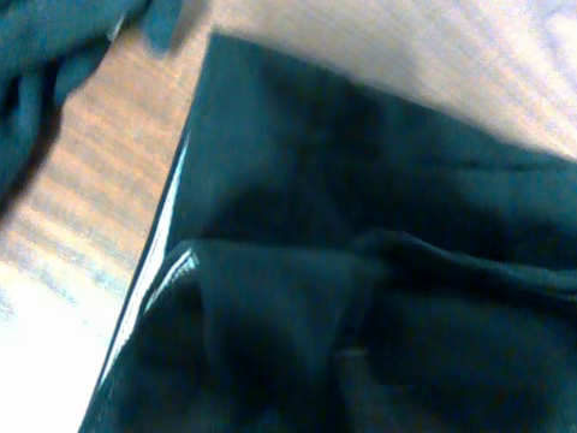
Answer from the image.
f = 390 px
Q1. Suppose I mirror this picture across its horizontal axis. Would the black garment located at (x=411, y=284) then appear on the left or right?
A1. right

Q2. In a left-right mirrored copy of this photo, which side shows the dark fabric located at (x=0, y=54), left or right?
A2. right

